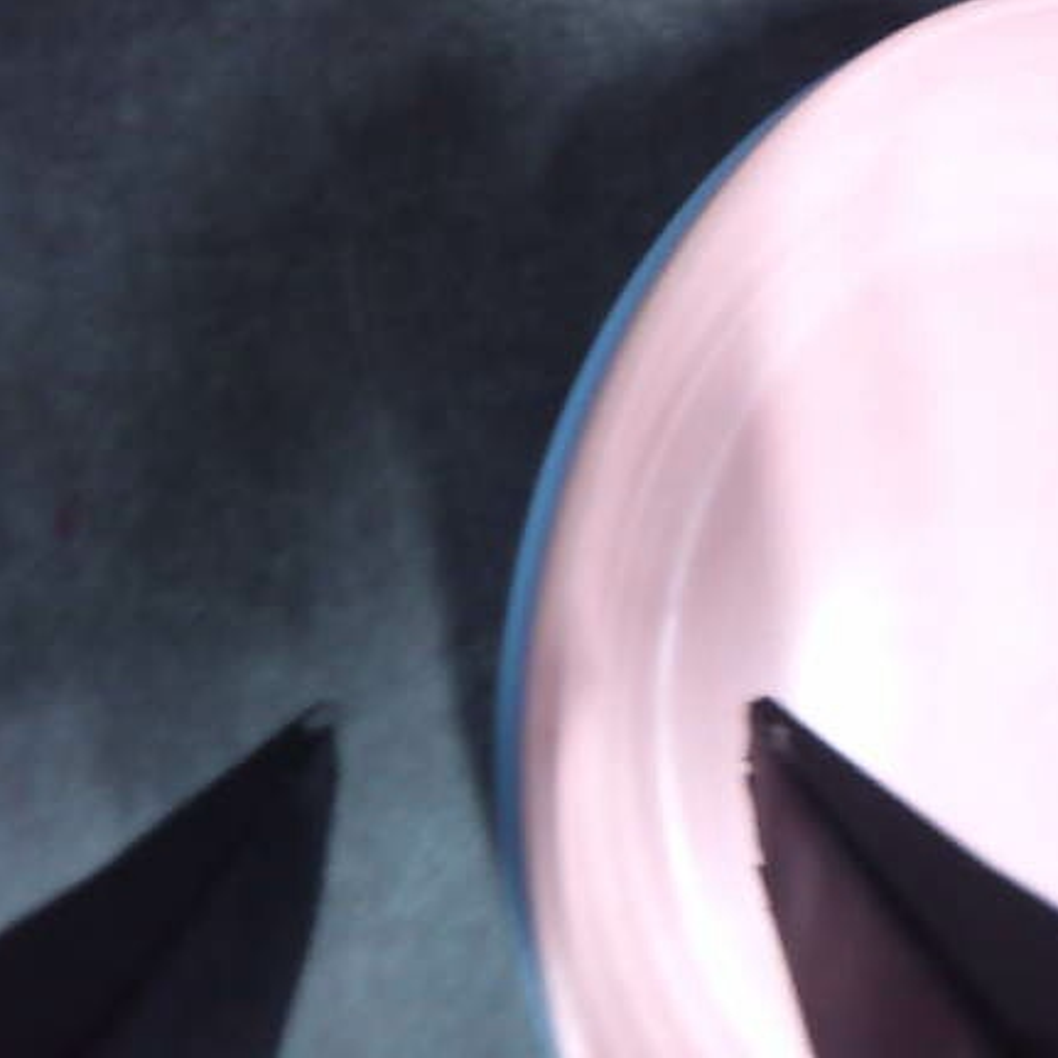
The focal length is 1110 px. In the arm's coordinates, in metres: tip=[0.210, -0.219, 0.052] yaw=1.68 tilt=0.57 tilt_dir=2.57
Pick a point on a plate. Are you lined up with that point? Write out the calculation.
Plate: pixel (921, 519)
Where the gripper would land: (536, 731)
Offset right in the image ≈ 0.073 m
Offset up in the image ≈ 0.025 m
Image right, in the arm's axes = (cos(yaw), sin(yaw)) = (cos(1.68), sin(1.68)) = (-0.109, 0.994)
Image up, in the arm's axes = (-sin(yaw), cos(yaw)) = (-0.994, -0.109)
Move = offset right · image right + offset up · image up = 0.073 · (-0.109, 0.994) + 0.025 · (-0.994, -0.109) = (-0.033, 0.070) m
New position = tip + move = (0.210, -0.219) + (-0.033, 0.070) = (0.177, -0.149) m
Length of the move = √((-0.033)² + 0.070²) = 0.077 m
Lined up (within 0.02 m)? 0.077 ≥ 0.02, so no
